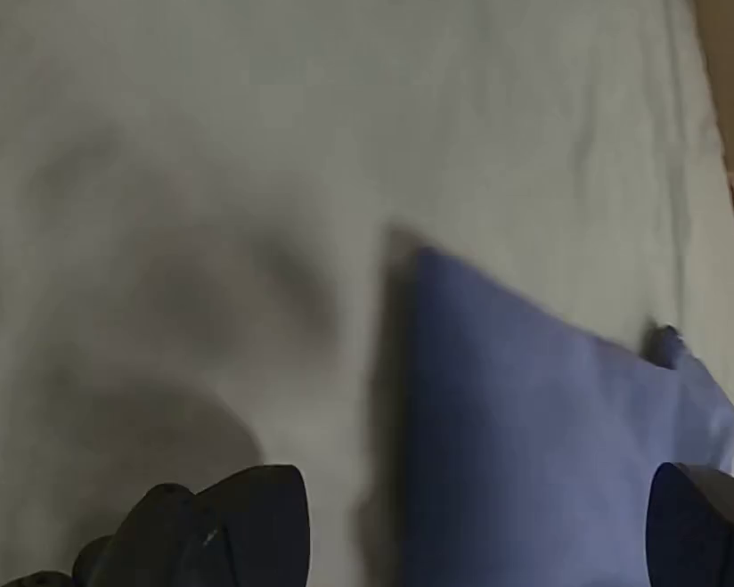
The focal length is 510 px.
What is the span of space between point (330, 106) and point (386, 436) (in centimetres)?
9.8

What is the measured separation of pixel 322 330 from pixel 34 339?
0.071 metres

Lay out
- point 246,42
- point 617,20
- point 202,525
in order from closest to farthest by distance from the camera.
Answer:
point 202,525
point 246,42
point 617,20

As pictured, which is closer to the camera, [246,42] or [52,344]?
[52,344]

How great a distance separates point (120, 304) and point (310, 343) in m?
0.050

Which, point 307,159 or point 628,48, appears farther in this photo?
point 628,48

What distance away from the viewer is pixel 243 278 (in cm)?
12.0

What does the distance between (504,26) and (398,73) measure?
9.4 cm

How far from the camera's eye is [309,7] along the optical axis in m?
0.140

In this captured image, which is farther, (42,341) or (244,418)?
(244,418)

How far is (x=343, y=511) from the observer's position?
13.2cm

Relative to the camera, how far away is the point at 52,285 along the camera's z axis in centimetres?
9.0

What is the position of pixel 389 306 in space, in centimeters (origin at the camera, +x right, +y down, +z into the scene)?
(0.7, 0.4, 15.2)

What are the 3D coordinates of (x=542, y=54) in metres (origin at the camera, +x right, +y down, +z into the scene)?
(0.092, -0.131, 0.244)

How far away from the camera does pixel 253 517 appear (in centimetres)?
8.9

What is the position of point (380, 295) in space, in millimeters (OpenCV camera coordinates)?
(4, 1, 150)

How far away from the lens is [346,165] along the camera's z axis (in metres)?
0.146

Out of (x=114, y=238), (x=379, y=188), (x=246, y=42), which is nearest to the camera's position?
(x=114, y=238)

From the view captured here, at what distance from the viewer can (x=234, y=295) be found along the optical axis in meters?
0.118

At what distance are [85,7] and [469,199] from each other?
0.464 ft

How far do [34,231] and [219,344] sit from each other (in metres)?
0.048

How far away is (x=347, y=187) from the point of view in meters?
0.145

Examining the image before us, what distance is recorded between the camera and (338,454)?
0.133 metres
